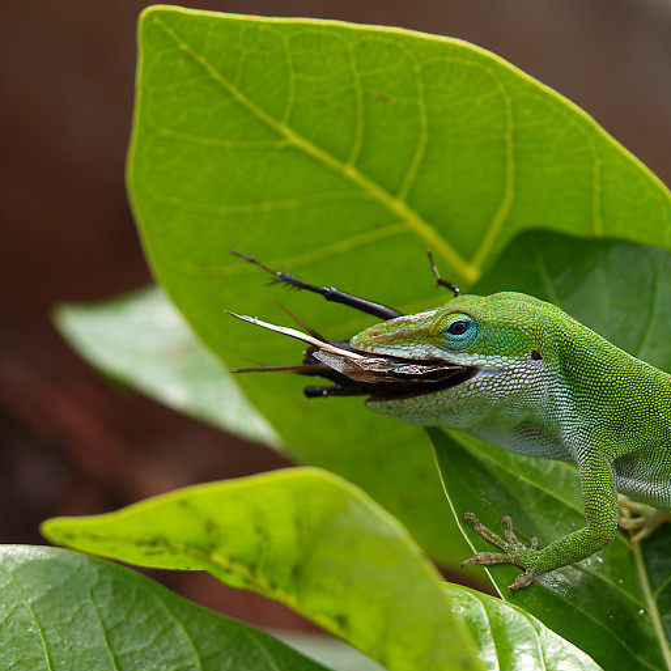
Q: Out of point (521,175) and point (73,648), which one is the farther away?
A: point (521,175)
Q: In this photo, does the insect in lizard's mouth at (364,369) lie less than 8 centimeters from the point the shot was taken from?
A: No.
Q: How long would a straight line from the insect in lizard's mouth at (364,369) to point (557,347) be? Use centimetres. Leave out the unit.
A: 1.8
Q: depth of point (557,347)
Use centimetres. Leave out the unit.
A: 12.2
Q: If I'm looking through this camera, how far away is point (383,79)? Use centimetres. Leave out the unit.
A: 11.6
